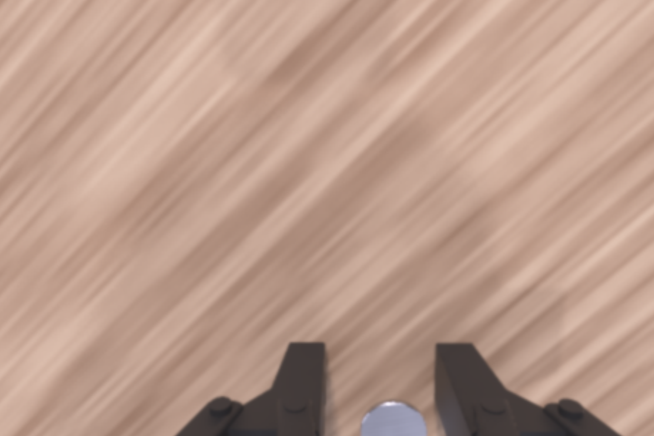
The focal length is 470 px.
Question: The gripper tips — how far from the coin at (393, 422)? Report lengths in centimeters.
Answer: 1.5

